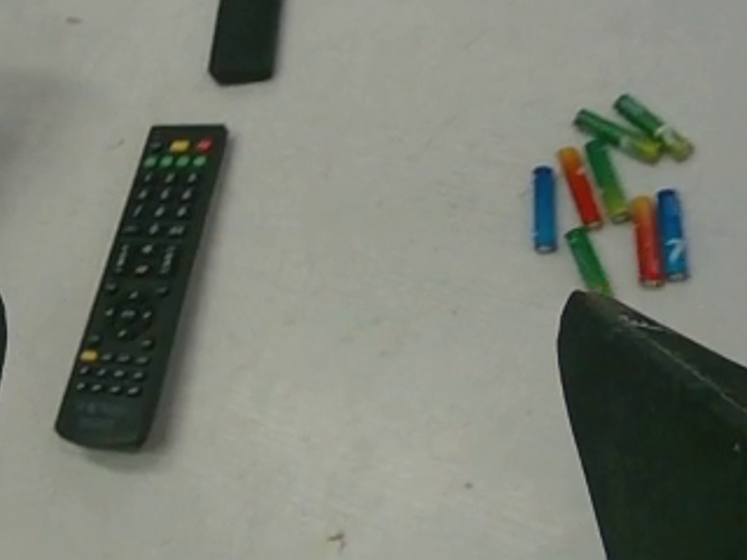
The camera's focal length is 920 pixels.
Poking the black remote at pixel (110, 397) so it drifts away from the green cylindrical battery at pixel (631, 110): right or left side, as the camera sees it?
right
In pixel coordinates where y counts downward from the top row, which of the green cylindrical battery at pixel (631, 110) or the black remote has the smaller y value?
the green cylindrical battery
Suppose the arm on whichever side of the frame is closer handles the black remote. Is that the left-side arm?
yes
